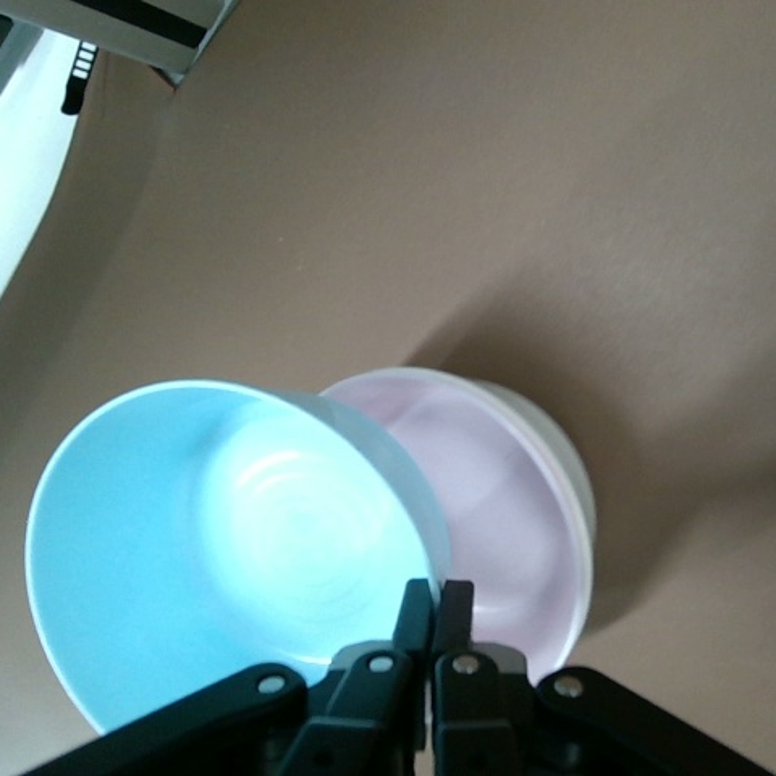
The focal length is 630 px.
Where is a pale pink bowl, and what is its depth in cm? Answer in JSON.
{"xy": [503, 493], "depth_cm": 23.9}
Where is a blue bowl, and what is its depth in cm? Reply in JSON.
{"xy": [223, 534], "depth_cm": 19.6}
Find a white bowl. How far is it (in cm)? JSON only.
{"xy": [579, 474], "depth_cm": 22.3}
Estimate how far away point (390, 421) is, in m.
0.249
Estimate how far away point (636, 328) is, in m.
0.213
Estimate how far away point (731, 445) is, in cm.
20.5
